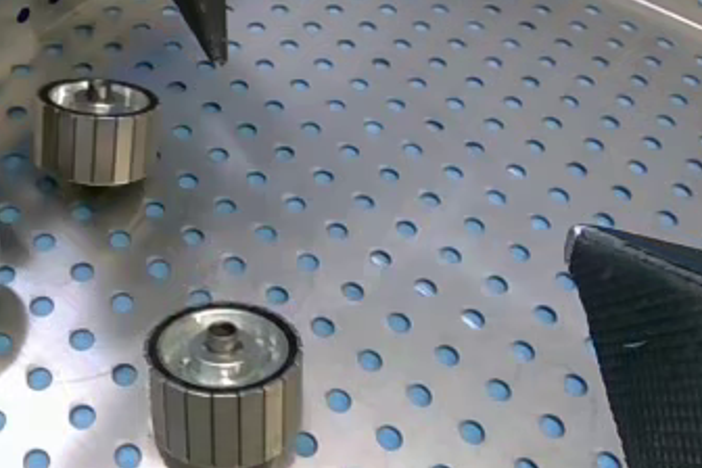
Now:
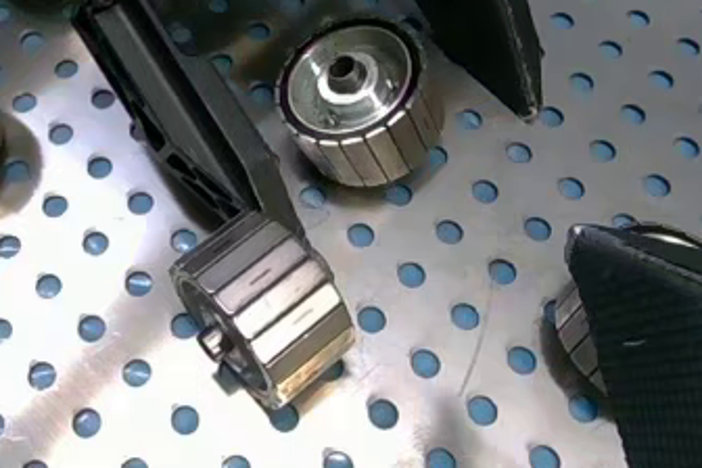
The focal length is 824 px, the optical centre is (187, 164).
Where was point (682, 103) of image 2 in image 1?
[576, 451]
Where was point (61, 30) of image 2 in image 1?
out of view
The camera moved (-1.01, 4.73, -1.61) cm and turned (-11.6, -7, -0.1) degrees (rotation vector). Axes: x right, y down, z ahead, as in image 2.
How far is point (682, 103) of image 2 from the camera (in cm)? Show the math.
Match in image 1: (576, 451)
Lens distortion: small
Corrected for the turn = (576, 451) rotated by (11.6, 7, 0.1) degrees = (683, 287)
Shift in y = 287 − 103 = 184 px
Pixels from centre = 287 − 164 = 123 px
Depth = (focal length × move down − pixels from centre × move ahead) ÷ shift = (824 × 4.73 − 123 × (-1.61)) ÷ 184 = (3897.52 − (-198.03)) ÷ 184 = 4095.55 ÷ 184 = 22.3 cm
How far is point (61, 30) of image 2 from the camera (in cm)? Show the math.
Match in image 1: out of view, so can't triangulate
Depth ≈ 23.2 cm
